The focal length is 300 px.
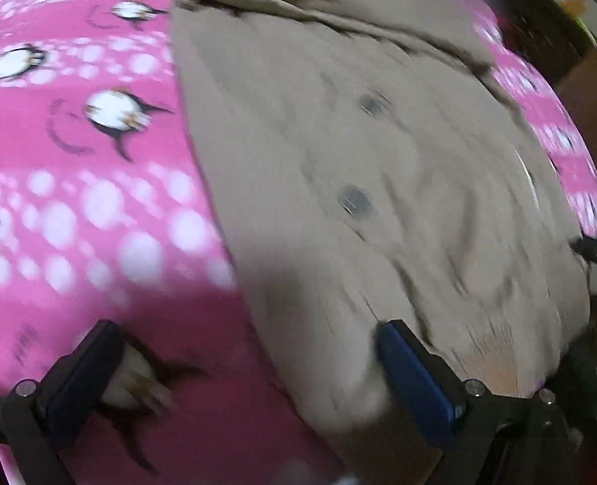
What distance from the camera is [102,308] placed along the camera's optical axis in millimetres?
102

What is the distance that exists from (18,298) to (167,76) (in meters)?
0.158

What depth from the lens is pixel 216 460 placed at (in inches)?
3.48

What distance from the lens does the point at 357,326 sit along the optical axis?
0.115 m

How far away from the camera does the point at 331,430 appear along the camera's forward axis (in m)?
0.104

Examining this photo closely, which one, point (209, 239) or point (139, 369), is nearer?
point (139, 369)

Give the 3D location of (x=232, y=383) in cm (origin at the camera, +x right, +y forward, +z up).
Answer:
(-2.4, 10.8, -5.5)

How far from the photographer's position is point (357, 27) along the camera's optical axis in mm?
239

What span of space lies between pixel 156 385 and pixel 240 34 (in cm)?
22.5

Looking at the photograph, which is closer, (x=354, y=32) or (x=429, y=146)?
(x=429, y=146)

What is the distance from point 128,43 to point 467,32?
43.1cm

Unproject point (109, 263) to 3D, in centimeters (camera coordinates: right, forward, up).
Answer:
(-7.9, 11.1, -1.0)

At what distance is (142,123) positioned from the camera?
14.2 centimetres

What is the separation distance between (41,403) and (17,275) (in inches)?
3.03

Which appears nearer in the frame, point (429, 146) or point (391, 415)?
point (391, 415)

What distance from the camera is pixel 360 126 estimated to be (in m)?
0.176

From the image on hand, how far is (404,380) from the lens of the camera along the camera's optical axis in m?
0.092
